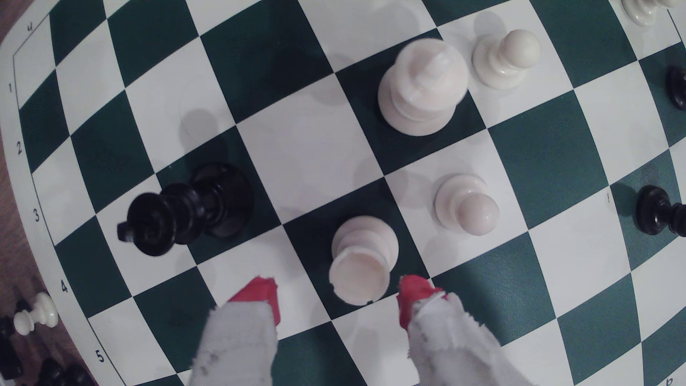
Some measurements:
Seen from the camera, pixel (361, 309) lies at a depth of 0.14 m.
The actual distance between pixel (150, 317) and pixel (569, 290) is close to 0.16 m.
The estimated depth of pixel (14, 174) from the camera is 0.15 m.
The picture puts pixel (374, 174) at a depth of 0.14 m.
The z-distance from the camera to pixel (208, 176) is 0.13 m.
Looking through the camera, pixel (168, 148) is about 0.14 m away.
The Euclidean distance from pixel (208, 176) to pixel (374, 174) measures 0.05 m.
